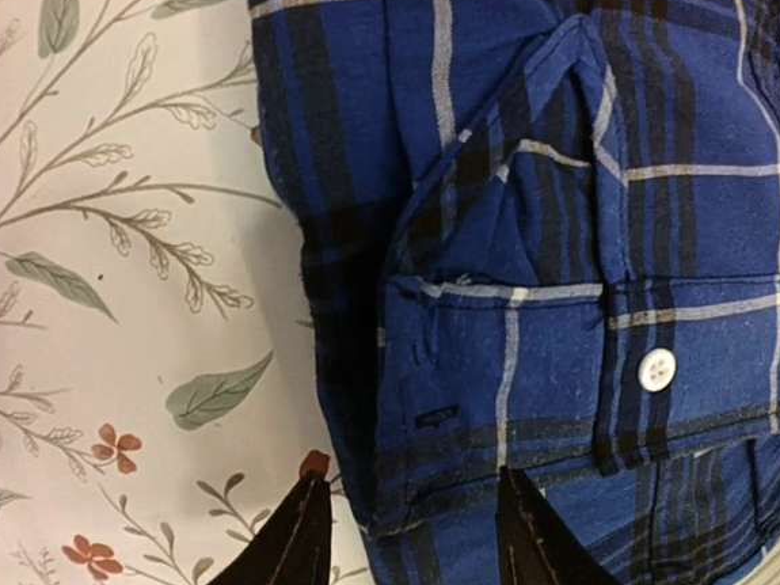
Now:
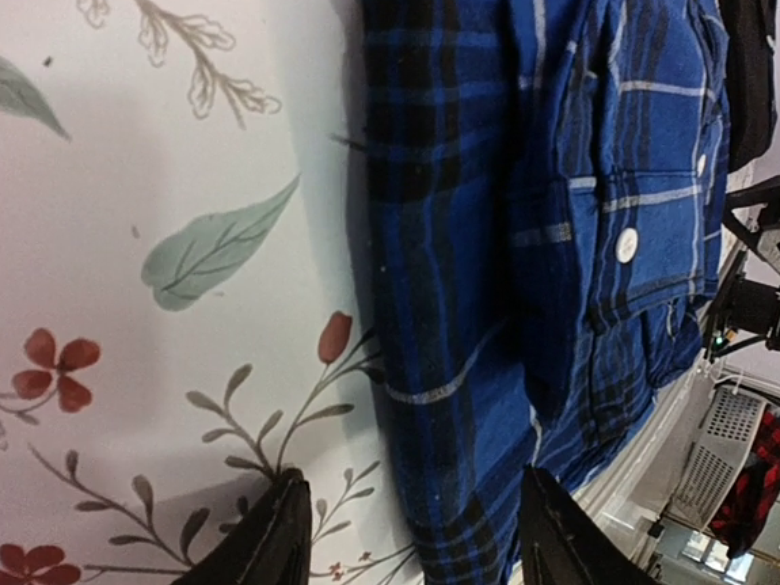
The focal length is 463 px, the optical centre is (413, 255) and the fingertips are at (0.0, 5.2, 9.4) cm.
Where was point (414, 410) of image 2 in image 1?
[365, 537]
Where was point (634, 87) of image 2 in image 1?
[657, 174]
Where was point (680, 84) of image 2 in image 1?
[737, 163]
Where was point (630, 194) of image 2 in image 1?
[657, 308]
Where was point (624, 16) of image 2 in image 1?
[612, 88]
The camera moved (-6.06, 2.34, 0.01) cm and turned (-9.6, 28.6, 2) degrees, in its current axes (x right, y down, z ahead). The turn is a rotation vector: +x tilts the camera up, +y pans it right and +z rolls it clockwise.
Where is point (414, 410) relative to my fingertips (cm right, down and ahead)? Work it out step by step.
Match in image 1: (365, 537)
Lens distortion: noticeable, but triangulation still works here
Without the rotation = (365, 537) rotated by (9.6, -28.6, -2) degrees = (123, 485)
Parallax in x = 123 − 414 = -291 px
Pixels from centre = 123 − 413 = -290 px
Depth = (focal length × move right − pixels from centre × move ahead) ÷ parallax = (463 × (-6.06) − (-290) × 0.01) ÷ (-291) = (-2805.78 − (-2.9)) ÷ (-291) = -2802.88 ÷ (-291) = 9.6 cm
Right of the camera ≈ 0.0 cm
Down from the camera ≈ 3.4 cm
Offset = (right, down, depth) − fingertips = (0.0, 3.4, 9.6) − (0.0, 5.2, 9.4) = (0.0, -1.8, 0.2) cm
Would closing now pinch that exact spot? maybe
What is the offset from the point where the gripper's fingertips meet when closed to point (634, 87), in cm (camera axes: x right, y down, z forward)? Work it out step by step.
Match in image 1: (657, 174)
Lens distortion: noticeable, but triangulation still works here
Without the rotation = (657, 174) rotated by (9.6, -28.6, -2) degrees = (406, 100)
Parallax in x = 406 − 634 = -228 px
Pixels from centre = 406 − 413 = -7 px
Depth = (focal length × move right − pixels from centre × move ahead) ÷ parallax = (463 × (-6.06) − (-7) × 0.01) ÷ (-228) = (-2805.78 − (-0.07)) ÷ (-228) = -2805.71 ÷ (-228) = 12.3 cm
Right of the camera ≈ 6.7 cm
Down from the camera ≈ -5.1 cm
Offset = (right, down, depth) − fingertips = (6.7, -5.1, 12.3) − (0.0, 5.2, 9.4) = (6.7, -10.3, 2.9) cm
Would closing now pinch that exact spot? no
